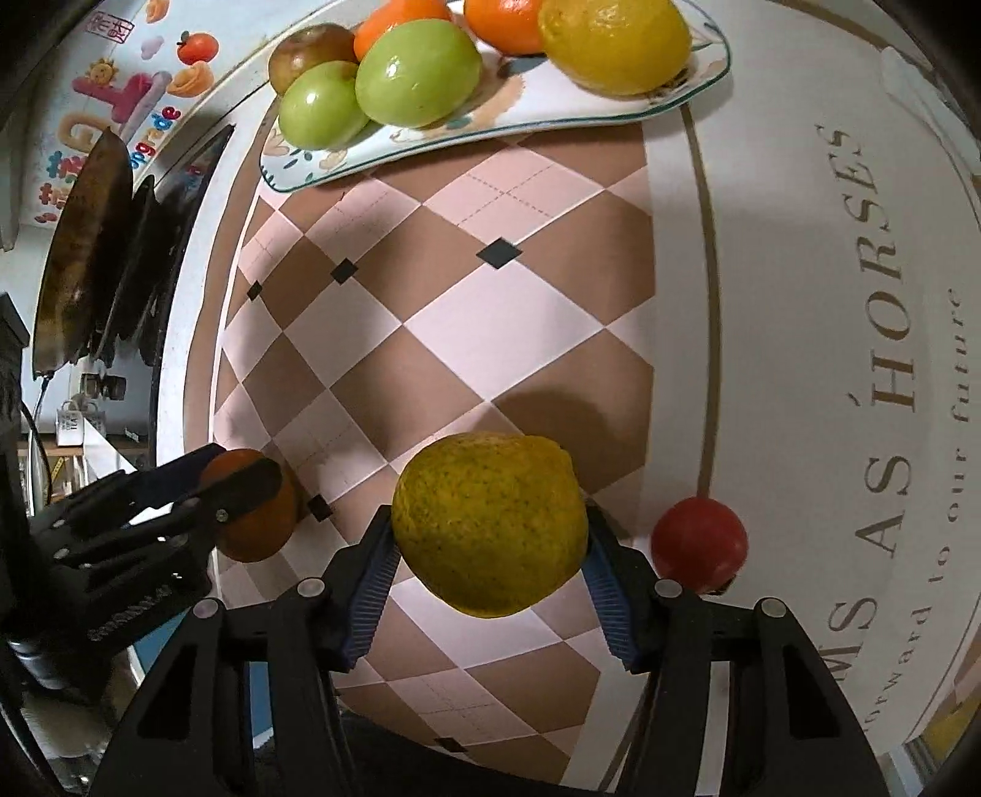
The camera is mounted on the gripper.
required jaw opening for the yellow-green speckled citrus seen at column 488, row 513 (inches) = 2
the small red tomato seen at column 699, row 543 distance from viewpoint (inches) = 4
the floral oval plate seen at column 522, row 95–the yellow-green speckled citrus seen at column 488, row 513 distance (inches) = 7
foreground pick, the floral oval plate vs the yellow-green speckled citrus seen at column 488, row 513 = yellow-green speckled citrus
